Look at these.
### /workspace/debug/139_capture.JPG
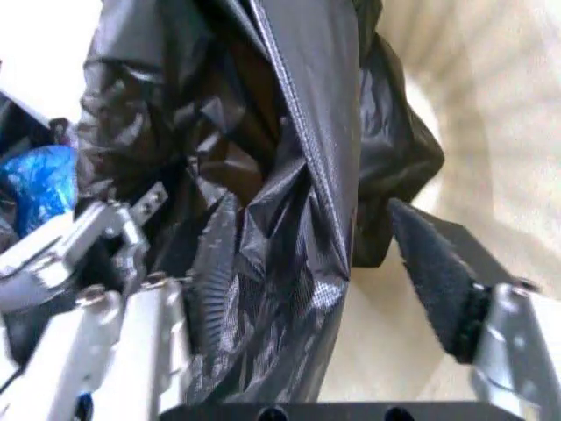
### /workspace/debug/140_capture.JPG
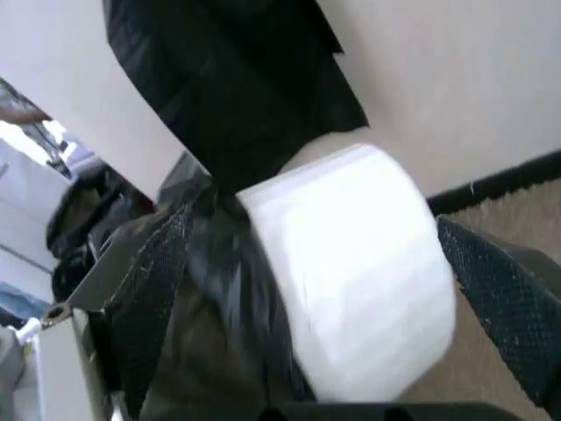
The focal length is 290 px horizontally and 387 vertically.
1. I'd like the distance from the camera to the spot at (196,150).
543 mm
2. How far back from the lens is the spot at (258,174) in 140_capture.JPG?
592 mm
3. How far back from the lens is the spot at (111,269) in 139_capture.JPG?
166 mm
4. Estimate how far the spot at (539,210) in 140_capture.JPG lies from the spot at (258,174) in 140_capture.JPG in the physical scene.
540 mm
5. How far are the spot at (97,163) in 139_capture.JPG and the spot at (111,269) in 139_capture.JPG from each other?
47 mm
